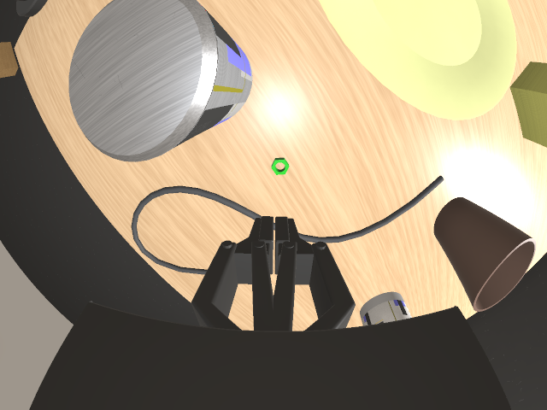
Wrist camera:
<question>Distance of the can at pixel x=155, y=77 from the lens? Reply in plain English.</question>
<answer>The depth is 6.2 centimetres.</answer>
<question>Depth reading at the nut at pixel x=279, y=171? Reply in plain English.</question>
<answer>I'd say 18.7 centimetres.</answer>
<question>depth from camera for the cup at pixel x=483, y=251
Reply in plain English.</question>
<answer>Approximately 12.9 centimetres.</answer>
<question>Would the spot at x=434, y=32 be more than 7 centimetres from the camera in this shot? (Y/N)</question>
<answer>Y</answer>
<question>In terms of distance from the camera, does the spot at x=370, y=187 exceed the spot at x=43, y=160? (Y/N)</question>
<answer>N</answer>
